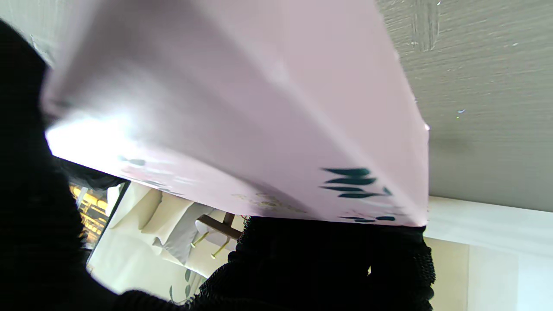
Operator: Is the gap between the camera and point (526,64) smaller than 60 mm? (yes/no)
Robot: no
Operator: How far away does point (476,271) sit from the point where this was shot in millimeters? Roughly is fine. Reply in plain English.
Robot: About 326 mm from the camera.
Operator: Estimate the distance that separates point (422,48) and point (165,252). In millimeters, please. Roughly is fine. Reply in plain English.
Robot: Roughly 703 mm.
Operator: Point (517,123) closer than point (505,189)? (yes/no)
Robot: yes
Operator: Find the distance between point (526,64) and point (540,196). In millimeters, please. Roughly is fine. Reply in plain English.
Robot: Straight line: 246 mm.
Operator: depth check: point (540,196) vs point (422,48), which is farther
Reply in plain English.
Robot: I think point (540,196).
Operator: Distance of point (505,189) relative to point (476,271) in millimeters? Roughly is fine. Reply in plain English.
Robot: Looks like 126 mm.
